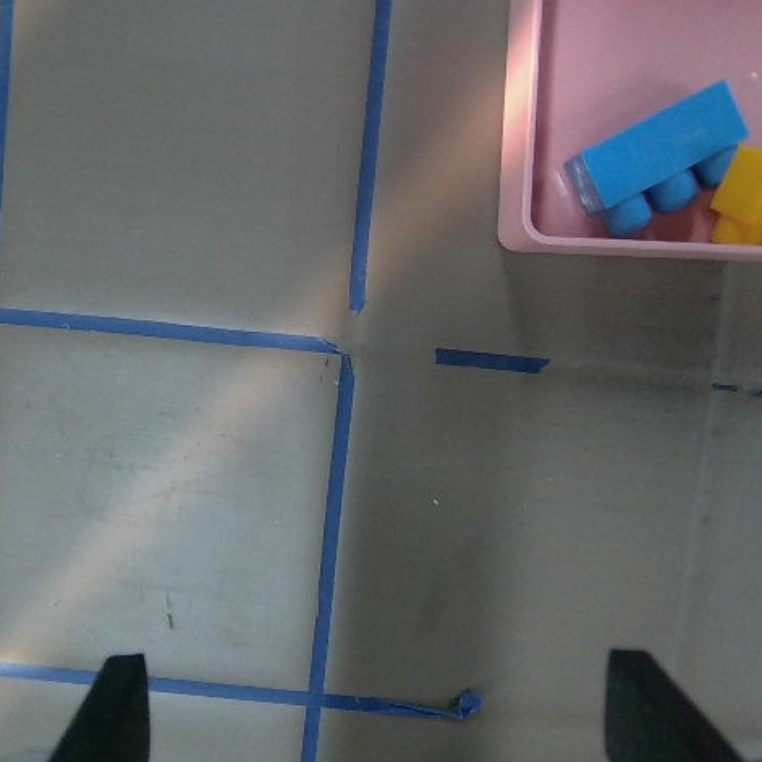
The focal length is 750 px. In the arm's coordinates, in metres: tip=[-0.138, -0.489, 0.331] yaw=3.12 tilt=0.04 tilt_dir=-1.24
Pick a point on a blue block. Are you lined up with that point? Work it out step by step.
Blue block: pixel (657, 148)
Where the gripper would land: (349, 442)
Error right in the picture ≈ 0.187 m
Error up in the picture ≈ 0.182 m
Picture right, in the arm's axes = (cos(yaw), sin(yaw)) = (cos(3.12), sin(3.12)) = (-1.000, 0.022)
Picture up, in the arm's axes = (-sin(yaw), cos(yaw)) = (-0.022, -1.000)
Move = error right * picture right + error up * picture up = 0.187 * (-1.000, 0.022) + 0.182 * (-0.022, -1.000) = (-0.191, -0.178) m
Goal = tip + move = (-0.138, -0.489) + (-0.191, -0.178) = (-0.329, -0.667) m
Length of the move = sqrt((-0.191)^2 + (-0.178)^2) = 0.261 m
Lined up (within 0.02 m)? 0.261 >= 0.02, so no
